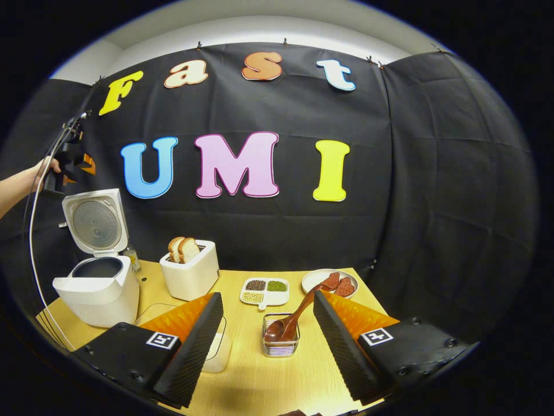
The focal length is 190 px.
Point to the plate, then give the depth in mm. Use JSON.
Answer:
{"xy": [319, 278], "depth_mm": 624}

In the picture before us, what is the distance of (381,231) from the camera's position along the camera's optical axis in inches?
34.48

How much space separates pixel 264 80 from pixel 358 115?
1.641 ft

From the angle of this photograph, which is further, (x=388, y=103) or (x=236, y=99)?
(x=388, y=103)

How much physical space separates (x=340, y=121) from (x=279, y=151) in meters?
0.35

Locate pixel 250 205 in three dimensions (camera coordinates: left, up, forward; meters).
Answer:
(0.111, 0.010, 0.773)

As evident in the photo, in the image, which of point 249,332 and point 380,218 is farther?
point 380,218

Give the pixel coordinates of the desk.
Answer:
(253, 375)

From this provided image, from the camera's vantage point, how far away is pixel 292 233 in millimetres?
812

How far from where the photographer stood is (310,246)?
83.3cm

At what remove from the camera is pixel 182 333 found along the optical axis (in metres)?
0.07

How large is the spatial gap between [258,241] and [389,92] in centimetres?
121.3

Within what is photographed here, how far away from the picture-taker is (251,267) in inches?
32.20

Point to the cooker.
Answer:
(97, 289)

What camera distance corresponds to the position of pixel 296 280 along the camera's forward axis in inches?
24.70

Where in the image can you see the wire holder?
[280,343]

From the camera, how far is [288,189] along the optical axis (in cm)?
78.0

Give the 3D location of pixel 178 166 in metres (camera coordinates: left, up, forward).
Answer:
(0.429, 0.208, 0.705)

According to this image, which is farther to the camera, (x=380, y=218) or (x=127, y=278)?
(x=380, y=218)

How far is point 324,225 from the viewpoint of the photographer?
2.705 feet

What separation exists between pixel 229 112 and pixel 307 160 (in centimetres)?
42.1
